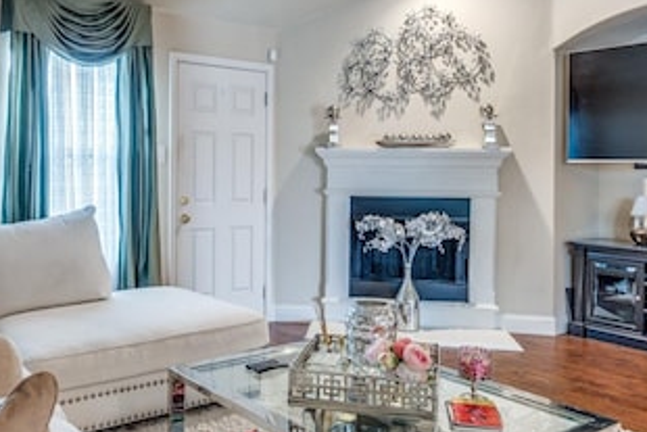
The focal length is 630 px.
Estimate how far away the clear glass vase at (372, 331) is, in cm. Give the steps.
Edges: (372, 298), (372, 365)
Physical size ≈ 21.4 cm
Size in the image = 365 − 298 = 67 px
Depth = focal length × physical size / size in the image = 630 × 21.4 / 67 = 201.2 cm
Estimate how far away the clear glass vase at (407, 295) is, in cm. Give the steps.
Edges: (405, 261), (414, 331)
Physical size ≈ 25.6 cm
Size in the image = √((414 − 405)² + (331 − 261)²) = 71 px
Depth = focal length × physical size / size in the image = 630 × 25.6 / 71 = 227.2 cm
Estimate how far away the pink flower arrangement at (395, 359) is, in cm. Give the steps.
Edges: (367, 347), (432, 368)
Physical size ≈ 20.4 cm
Size in the image = √((432 − 367)² + (368 − 347)²) = 68 px
Depth = focal length × physical size / size in the image = 630 × 20.4 / 68 = 189.0 cm
